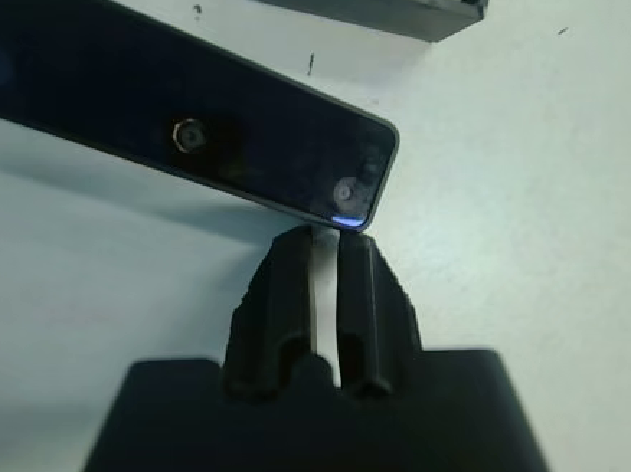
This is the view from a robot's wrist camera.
**From where this photo was taken, how far away is pixel (140, 117)? Roughly is fine.**
9 cm

**Is the distance from the camera to pixel (533, 399) smaller than the distance from the camera to pixel (146, 220)?**
no

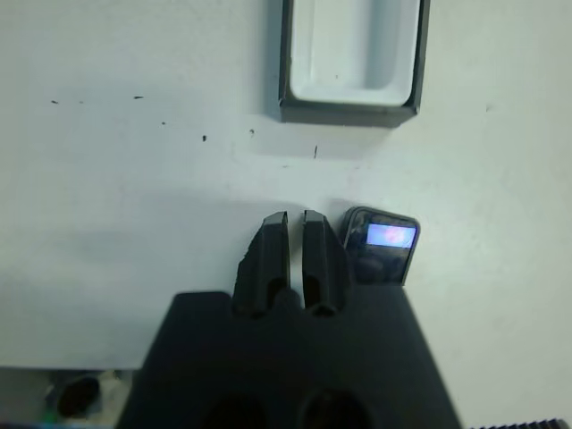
**From where this photo was taken, how far away is pixel (484, 264)? Roughly is fine.**
12 cm

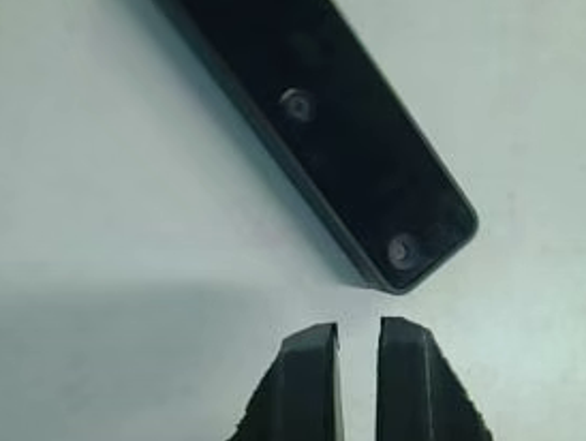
**From where this photo was taken, how far away is pixel (264, 157)? Roughly is fine.**
15 cm

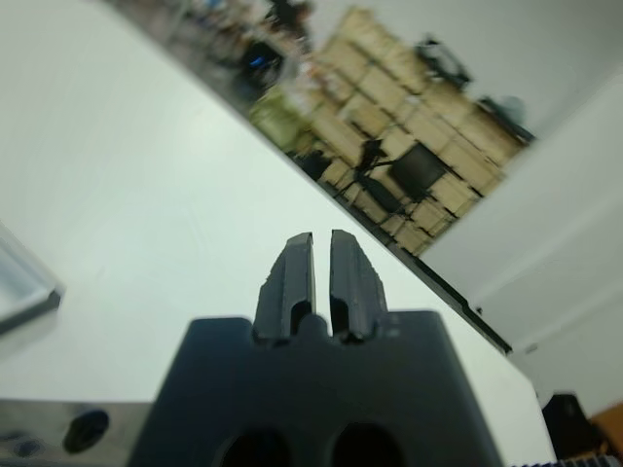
**From where this photo was taken, how far away is pixel (481, 66)? Roughly is fine.**
248 cm

